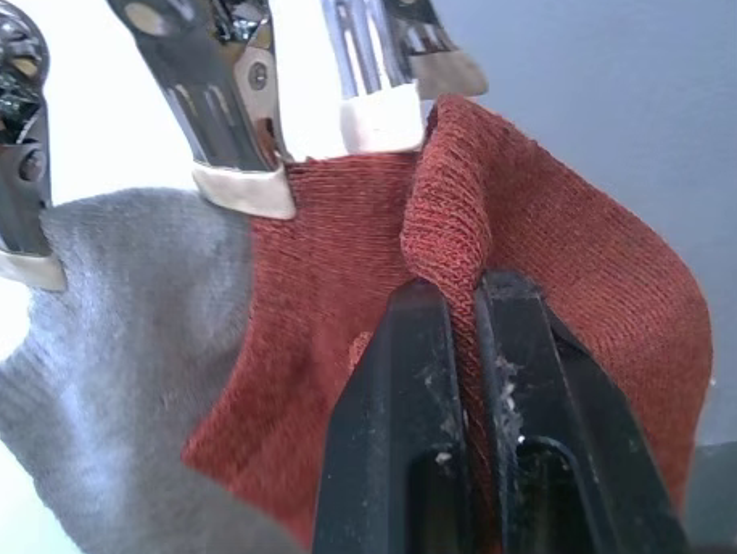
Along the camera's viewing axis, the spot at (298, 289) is 4.7 in out.
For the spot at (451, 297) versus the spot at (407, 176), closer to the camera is the spot at (451, 297).
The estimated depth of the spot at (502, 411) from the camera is 2.7 in.
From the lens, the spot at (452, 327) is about 3.5 in away.
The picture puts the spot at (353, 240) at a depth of 4.6 in.
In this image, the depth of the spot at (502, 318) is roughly 3.2 in.
